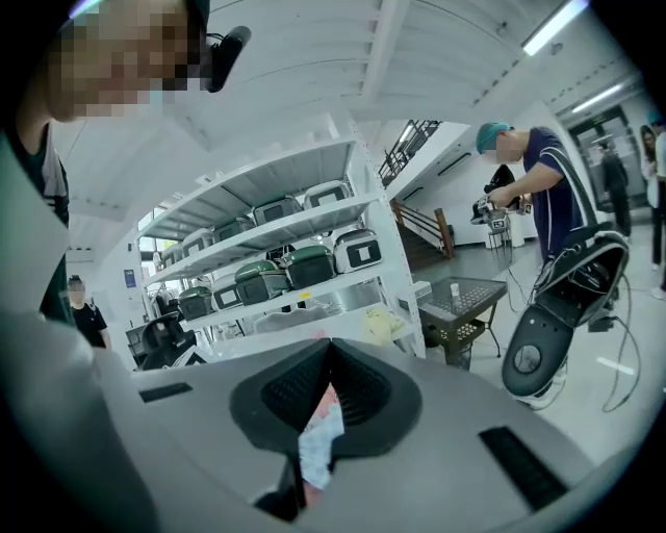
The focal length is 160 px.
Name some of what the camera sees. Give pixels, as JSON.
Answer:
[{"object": "white shelving", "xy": [312, 224]}]

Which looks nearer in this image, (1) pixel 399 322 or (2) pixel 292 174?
(1) pixel 399 322

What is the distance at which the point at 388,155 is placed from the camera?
485.4 centimetres

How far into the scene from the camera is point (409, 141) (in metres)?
3.637

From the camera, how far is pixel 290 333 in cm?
132.9

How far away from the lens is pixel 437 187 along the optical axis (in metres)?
4.253

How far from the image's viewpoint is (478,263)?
2.555 m

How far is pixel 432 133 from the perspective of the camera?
107.27 inches

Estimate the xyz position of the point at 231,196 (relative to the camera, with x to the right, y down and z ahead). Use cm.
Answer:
(-80.4, -53.5, 105.7)

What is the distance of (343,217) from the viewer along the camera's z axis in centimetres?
119.4

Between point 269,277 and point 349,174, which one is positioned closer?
point 269,277

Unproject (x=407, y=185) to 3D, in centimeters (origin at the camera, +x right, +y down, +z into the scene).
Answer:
(237.5, -250.6, 446.1)

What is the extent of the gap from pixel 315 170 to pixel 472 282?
1.551 metres

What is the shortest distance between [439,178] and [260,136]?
5055mm

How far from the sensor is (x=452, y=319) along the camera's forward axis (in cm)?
73.0

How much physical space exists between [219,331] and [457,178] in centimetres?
754.7

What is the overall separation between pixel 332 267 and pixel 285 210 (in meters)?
0.468

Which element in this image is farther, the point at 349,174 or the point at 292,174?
the point at 349,174
